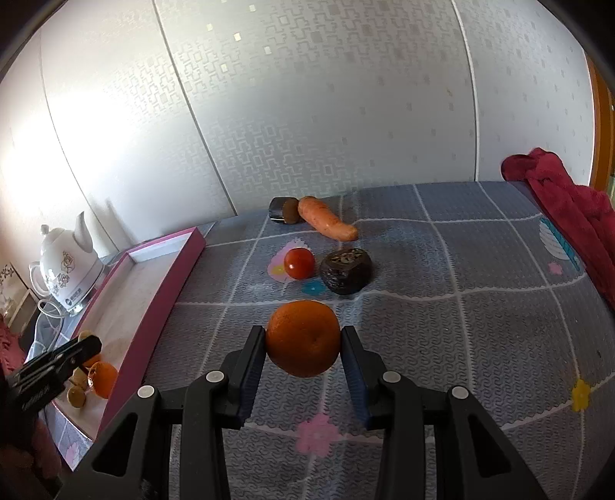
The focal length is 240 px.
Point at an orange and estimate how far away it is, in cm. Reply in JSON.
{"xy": [303, 337], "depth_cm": 10.3}
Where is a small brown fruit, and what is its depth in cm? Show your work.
Position in the image: (291, 210)
Opposite edges: (269, 210), (297, 210)
Apparent size = 297 - 269 = 28 px
Actual size ≈ 3.5 cm
Distance = focal length × actual size / apparent size = 240 × 3.5 / 28 = 30.0 cm
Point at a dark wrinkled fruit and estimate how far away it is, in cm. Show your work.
Position in the image: (347, 270)
Opposite edges: (322, 280), (371, 261)
Apparent size = √((371 - 322)² + (280 - 261)²) = 53 px
Actual size ≈ 4.2 cm
Distance = focal length × actual size / apparent size = 240 × 4.2 / 53 = 19.0 cm
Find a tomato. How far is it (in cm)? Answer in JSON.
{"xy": [299, 262], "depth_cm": 20.6}
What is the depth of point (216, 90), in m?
0.24
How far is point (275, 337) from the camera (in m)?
0.11
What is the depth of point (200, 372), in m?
0.17
